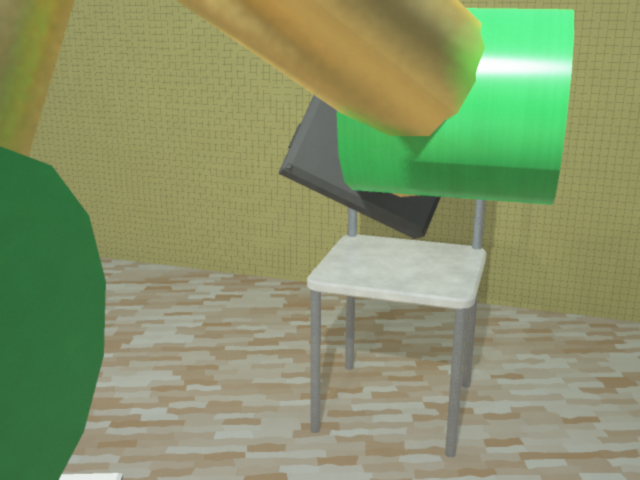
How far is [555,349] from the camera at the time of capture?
2.552 m

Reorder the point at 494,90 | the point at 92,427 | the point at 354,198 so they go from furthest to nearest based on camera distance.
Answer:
the point at 92,427
the point at 354,198
the point at 494,90

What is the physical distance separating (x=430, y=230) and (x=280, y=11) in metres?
2.692

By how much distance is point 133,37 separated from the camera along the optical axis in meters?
3.008

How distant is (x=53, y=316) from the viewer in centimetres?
16.0

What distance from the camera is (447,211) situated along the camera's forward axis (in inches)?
112.17

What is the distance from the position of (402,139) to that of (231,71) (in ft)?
8.962

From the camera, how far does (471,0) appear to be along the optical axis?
2587mm

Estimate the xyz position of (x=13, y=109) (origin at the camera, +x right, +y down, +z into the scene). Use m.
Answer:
(-0.067, -0.029, 0.161)

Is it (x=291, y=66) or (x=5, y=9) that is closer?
(x=5, y=9)

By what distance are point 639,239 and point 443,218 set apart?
2.336 feet

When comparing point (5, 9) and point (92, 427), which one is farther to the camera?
point (92, 427)

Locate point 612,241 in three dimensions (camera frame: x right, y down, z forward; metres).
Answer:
(1.077, 0.006, 2.702)

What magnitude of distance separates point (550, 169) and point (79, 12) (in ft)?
10.168

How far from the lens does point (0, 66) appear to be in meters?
0.157

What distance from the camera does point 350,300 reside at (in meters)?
2.328

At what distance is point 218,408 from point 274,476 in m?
0.370

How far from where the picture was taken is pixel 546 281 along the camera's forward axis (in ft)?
9.254

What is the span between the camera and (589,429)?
6.851 ft

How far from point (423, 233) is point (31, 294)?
0.337 meters

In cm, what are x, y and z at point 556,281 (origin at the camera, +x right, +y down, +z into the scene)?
(90.5, 15.9, 280.9)

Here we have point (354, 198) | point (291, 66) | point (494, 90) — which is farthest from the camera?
point (354, 198)

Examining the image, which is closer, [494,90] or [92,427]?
[494,90]
